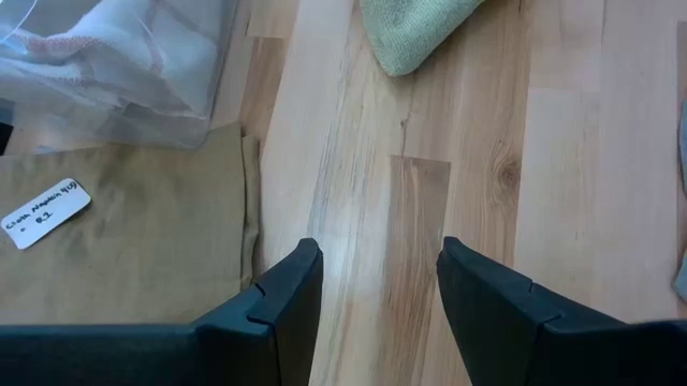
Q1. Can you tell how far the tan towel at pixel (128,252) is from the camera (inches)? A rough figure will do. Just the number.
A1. 9

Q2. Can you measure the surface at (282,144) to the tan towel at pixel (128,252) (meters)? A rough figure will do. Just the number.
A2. 0.12

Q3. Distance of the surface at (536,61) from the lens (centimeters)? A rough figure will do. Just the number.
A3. 24

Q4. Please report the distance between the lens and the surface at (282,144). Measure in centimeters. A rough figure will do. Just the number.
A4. 25

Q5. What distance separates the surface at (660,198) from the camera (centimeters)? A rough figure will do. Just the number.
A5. 21

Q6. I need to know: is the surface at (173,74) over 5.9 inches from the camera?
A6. Yes

